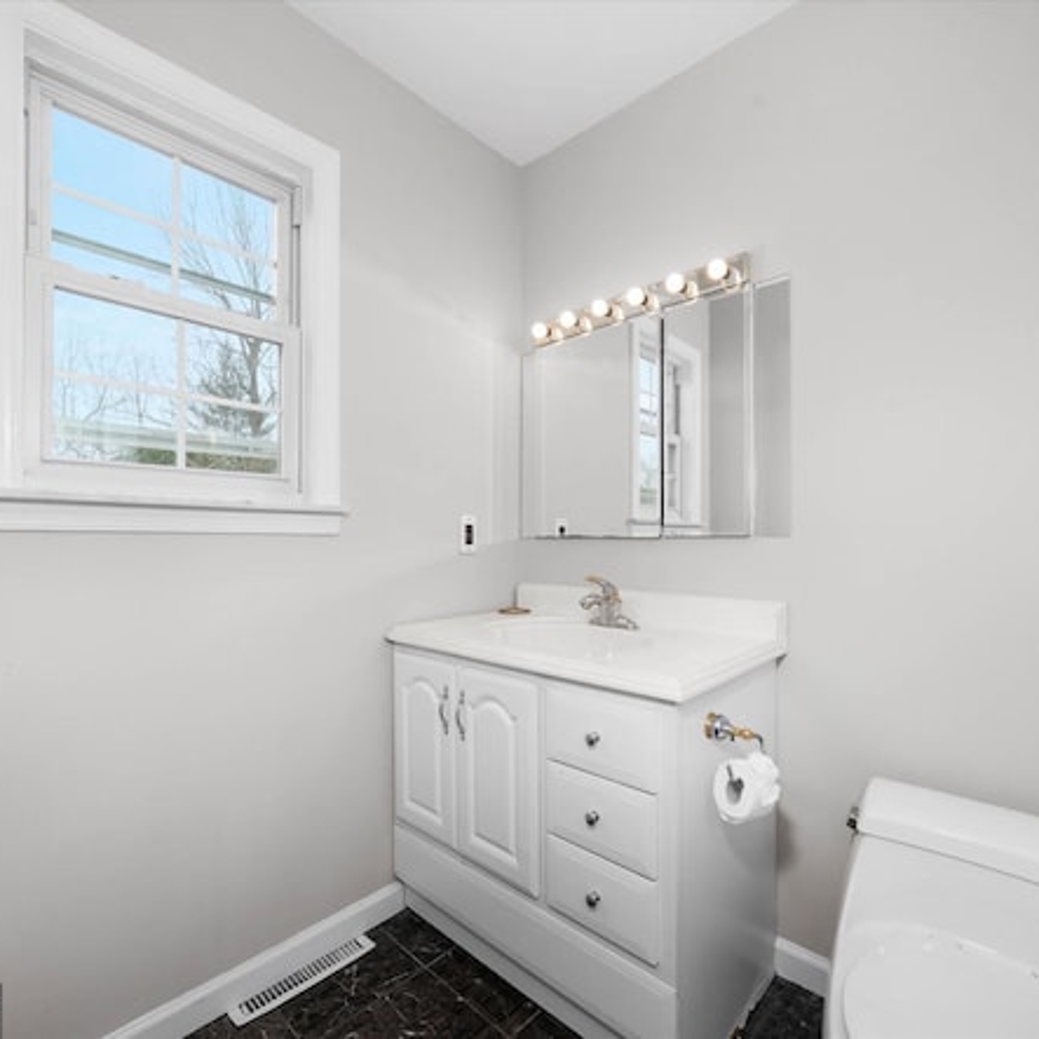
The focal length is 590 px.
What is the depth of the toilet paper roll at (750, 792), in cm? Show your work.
Edges: (749, 752), (748, 821)
Physical span ≈ 14.0 cm
Span in pixels = √((749 − 748)² + (821 − 752)²) = 69 px
Distance from the camera = focal length × physical span ÷ span in pixels = 590 × 14.0 ÷ 69 = 119.7 cm
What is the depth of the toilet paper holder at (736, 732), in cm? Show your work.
Edges: (703, 725), (764, 738)
Physical span ≈ 13.6 cm
Span in pixels = √((764 − 703)² + (738 − 725)²) = 62 px
Distance from the camera = focal length × physical span ÷ span in pixels = 590 × 13.6 ÷ 62 = 129.4 cm
